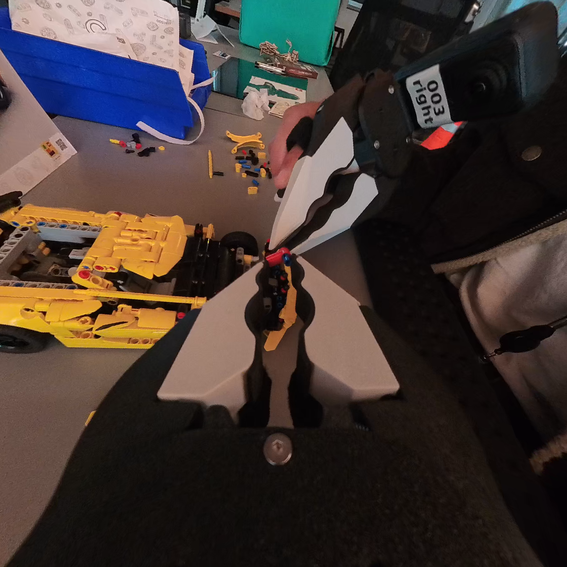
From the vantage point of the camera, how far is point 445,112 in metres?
0.17

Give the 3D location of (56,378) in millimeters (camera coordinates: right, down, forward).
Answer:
(-172, 72, 180)

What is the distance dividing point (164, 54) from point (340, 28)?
535.4 centimetres

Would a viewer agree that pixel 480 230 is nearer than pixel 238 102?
Yes

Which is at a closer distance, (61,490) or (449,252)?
(61,490)

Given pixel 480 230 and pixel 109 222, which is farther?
pixel 480 230

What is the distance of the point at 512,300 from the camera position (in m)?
0.31

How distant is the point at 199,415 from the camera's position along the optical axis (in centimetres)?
6.1

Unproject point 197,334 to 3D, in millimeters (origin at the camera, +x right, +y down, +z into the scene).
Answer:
(-30, 18, 82)

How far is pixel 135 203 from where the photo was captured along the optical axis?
0.31 metres

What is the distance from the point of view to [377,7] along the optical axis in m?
0.95

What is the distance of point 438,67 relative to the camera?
5.94 inches

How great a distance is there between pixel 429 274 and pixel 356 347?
289mm

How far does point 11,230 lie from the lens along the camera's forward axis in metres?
0.20

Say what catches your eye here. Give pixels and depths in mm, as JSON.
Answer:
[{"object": "grey table", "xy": [138, 184], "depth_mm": 336}, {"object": "blue bin", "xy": [101, 83], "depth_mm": 362}, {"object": "red connector", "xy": [277, 256], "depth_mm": 147}, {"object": "half-built yellow brick car", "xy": [101, 276], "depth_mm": 180}]

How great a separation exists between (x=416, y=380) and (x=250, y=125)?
616mm

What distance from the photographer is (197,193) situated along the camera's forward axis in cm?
34.8

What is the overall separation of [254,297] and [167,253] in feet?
0.37
